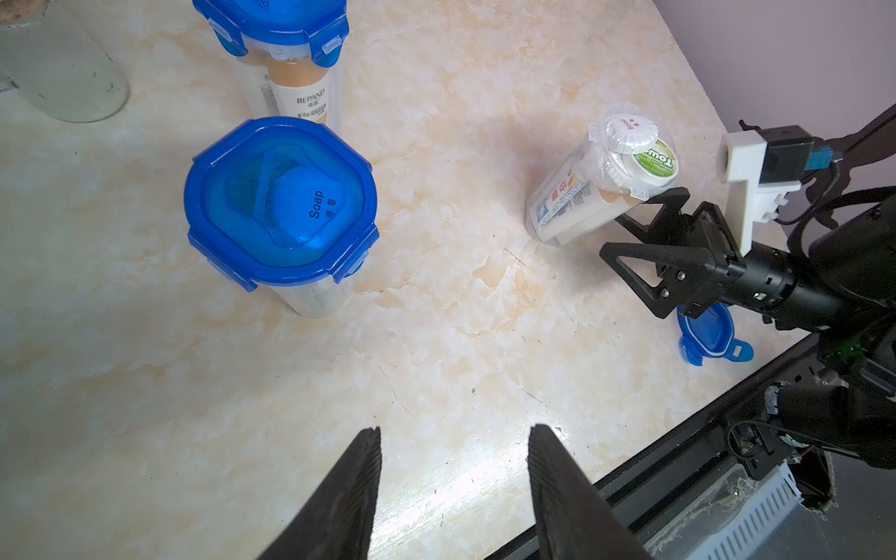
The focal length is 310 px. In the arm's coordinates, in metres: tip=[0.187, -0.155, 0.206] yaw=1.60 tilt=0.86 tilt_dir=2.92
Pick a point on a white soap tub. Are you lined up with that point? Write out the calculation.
White soap tub: pixel (631, 130)
Going straight down, the gripper lands at: (388, 412)
Gap right in the picture ≈ 0.164 m
Gap up in the picture ≈ 0.198 m
Picture right, in the arm's axes = (cos(yaw), sin(yaw)) = (cos(1.60), sin(1.60)) = (-0.029, 1.000)
Picture up, in the arm's axes = (-sin(yaw), cos(yaw)) = (-1.000, -0.029)
Move = gap right × picture right + gap up × picture up = 0.164 × (-0.029, 1.000) + 0.198 × (-1.000, -0.029) = (-0.203, 0.158) m
Goal = tip + move = (0.187, -0.155) + (-0.203, 0.158) = (-0.016, 0.003) m
Length of the move = √((-0.203)² + 0.158²) = 0.257 m
Lined up (within 0.02 m)? 0.257 ≥ 0.02, so no
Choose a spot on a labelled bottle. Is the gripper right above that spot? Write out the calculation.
Labelled bottle: pixel (304, 97)
Going straight down, the gripper lands at: (388, 412)
Gap right in the picture ≈ -0.085 m
Gap up in the picture ≈ 0.207 m
Picture right, in the arm's axes = (cos(yaw), sin(yaw)) = (cos(1.60), sin(1.60)) = (-0.029, 1.000)
Picture up, in the arm's axes = (-sin(yaw), cos(yaw)) = (-1.000, -0.029)
Move = gap right × picture right + gap up × picture up = -0.085 × (-0.029, 1.000) + 0.207 × (-1.000, -0.029) = (-0.205, -0.091) m
Goal = tip + move = (0.187, -0.155) + (-0.205, -0.091) = (-0.018, -0.246) m
Length of the move = √((-0.205)² + (-0.091)²) = 0.224 m
Lined up (within 0.02 m)? 0.224 ≥ 0.02, so no
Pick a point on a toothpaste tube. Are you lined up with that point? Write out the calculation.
Toothpaste tube: pixel (563, 193)
Going straight down, the gripper lands at: (388, 412)
Gap right in the picture ≈ 0.151 m
Gap up in the picture ≈ 0.187 m
Picture right, in the arm's axes = (cos(yaw), sin(yaw)) = (cos(1.60), sin(1.60)) = (-0.029, 1.000)
Picture up, in the arm's axes = (-sin(yaw), cos(yaw)) = (-1.000, -0.029)
Move = gap right × picture right + gap up × picture up = 0.151 × (-0.029, 1.000) + 0.187 × (-1.000, -0.029) = (-0.191, 0.146) m
Goal = tip + move = (0.187, -0.155) + (-0.191, 0.146) = (-0.004, -0.009) m
Length of the move = √((-0.191)² + 0.146²) = 0.240 m
Lined up (within 0.02 m)? 0.240 ≥ 0.02, so no
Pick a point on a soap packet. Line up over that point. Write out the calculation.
Soap packet: pixel (310, 208)
Going straight down, the gripper lands at: (388, 412)
Gap right in the picture ≈ -0.059 m
Gap up in the picture ≈ 0.095 m
Picture right, in the arm's axes = (cos(yaw), sin(yaw)) = (cos(1.60), sin(1.60)) = (-0.029, 1.000)
Picture up, in the arm's axes = (-sin(yaw), cos(yaw)) = (-1.000, -0.029)
Move = gap right × picture right + gap up × picture up = -0.059 × (-0.029, 1.000) + 0.095 × (-1.000, -0.029) = (-0.093, -0.062) m
Goal = tip + move = (0.187, -0.155) + (-0.093, -0.062) = (0.094, -0.217) m
Length of the move = √((-0.093)² + (-0.062)²) = 0.112 m
Lined up already (within 0.02 m)? 0.112 ≥ 0.02, so no
